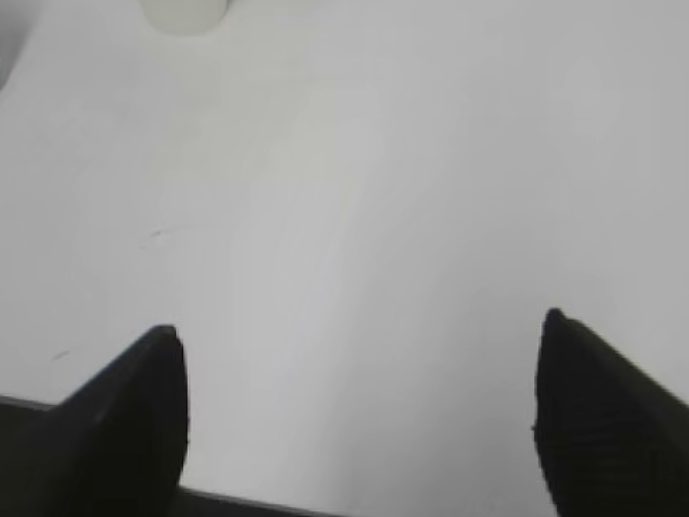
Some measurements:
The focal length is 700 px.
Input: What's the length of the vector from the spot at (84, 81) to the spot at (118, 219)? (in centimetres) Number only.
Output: 9.6
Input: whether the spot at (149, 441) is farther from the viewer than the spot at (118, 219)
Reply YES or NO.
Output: NO
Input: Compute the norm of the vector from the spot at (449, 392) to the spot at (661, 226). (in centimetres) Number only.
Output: 14.7
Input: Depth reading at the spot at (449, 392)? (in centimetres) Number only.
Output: 33.1
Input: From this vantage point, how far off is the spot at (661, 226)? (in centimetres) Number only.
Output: 36.6
